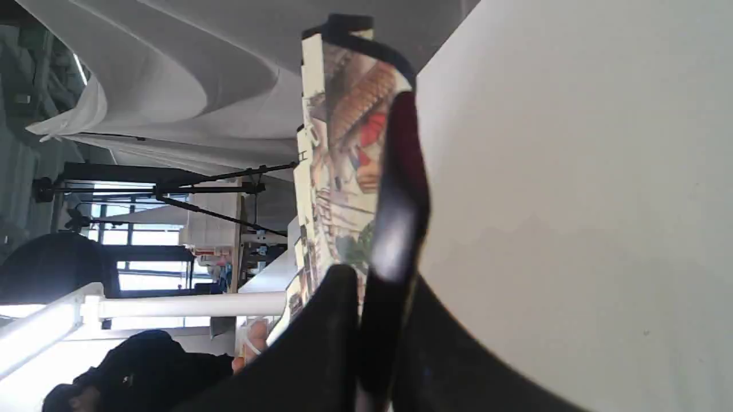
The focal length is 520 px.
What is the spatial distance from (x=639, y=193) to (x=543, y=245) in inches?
3.20

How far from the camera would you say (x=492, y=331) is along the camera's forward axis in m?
0.375

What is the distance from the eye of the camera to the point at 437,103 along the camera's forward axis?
508mm

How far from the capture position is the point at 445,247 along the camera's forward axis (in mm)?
461

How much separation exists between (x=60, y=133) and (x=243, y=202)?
35.74 inches

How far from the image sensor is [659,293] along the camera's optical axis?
0.244 meters

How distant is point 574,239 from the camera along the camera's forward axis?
11.90 inches

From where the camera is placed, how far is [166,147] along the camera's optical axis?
2.598m

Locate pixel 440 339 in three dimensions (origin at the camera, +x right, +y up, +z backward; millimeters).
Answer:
(11, -26, -82)

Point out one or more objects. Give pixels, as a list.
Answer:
- dark guard (404, 171)

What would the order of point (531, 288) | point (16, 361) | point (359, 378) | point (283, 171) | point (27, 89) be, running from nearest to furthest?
point (359, 378)
point (531, 288)
point (16, 361)
point (283, 171)
point (27, 89)

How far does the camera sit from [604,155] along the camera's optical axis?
0.287 metres

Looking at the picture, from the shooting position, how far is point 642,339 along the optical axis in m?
0.251

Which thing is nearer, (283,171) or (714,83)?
(714,83)

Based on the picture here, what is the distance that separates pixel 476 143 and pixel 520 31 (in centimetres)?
9.5

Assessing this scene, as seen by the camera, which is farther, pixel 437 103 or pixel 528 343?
pixel 437 103

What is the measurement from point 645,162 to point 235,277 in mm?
2701

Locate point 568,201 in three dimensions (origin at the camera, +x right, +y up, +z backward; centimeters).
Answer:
(11.7, -1.5, -30.9)
